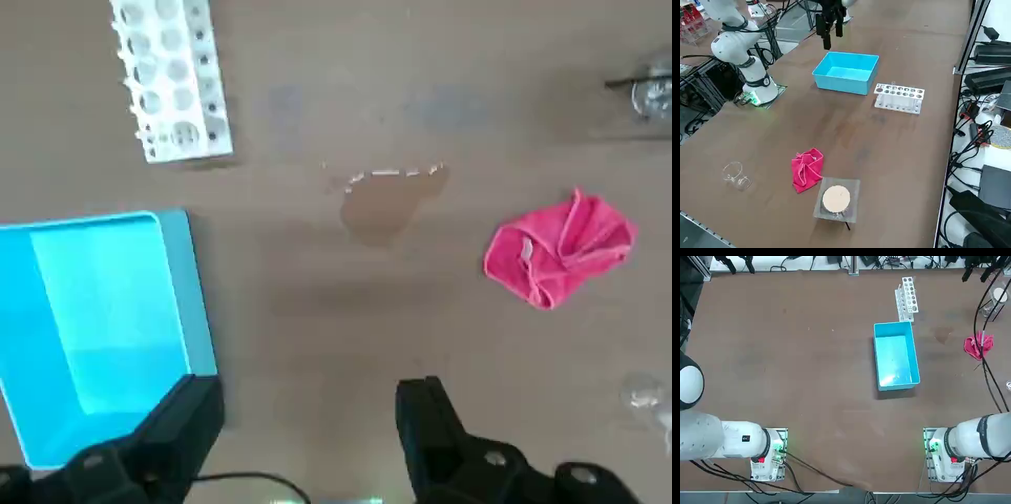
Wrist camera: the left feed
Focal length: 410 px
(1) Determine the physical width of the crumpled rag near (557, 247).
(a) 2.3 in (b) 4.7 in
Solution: (b) 4.7 in
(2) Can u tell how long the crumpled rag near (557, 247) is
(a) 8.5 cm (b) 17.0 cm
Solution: (b) 17.0 cm
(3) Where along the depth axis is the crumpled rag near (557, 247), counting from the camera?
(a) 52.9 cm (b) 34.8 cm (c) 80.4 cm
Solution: (a) 52.9 cm
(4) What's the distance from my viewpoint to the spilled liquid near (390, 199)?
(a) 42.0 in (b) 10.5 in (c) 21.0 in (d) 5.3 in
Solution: (c) 21.0 in
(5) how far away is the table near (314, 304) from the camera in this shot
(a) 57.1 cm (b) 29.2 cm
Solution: (a) 57.1 cm
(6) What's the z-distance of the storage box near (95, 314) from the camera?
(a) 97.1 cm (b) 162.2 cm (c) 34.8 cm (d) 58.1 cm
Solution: (d) 58.1 cm
